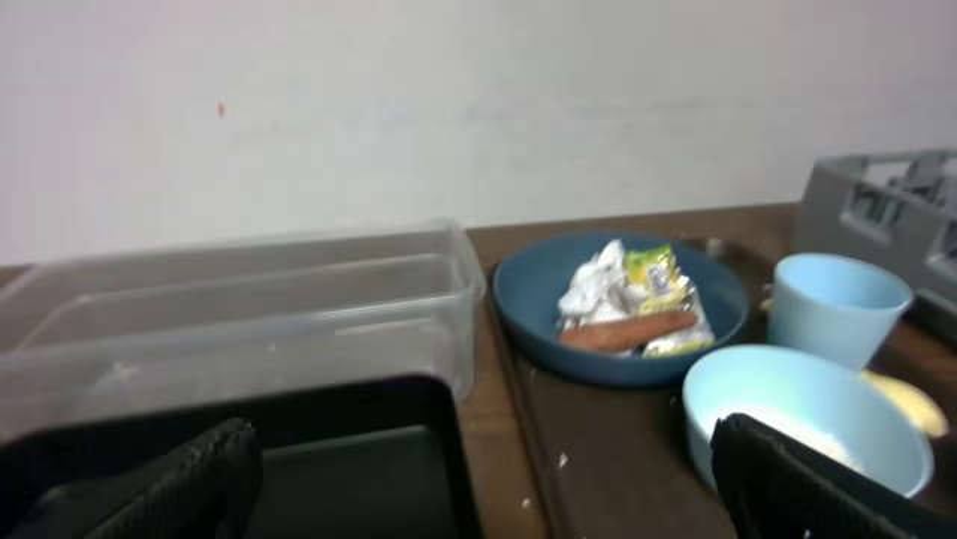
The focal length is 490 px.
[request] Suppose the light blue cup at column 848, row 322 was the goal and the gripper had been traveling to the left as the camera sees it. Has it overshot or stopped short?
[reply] Overshot.
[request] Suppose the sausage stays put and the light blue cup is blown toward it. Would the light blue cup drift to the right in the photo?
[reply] No.
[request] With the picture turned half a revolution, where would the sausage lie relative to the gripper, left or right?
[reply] Left.
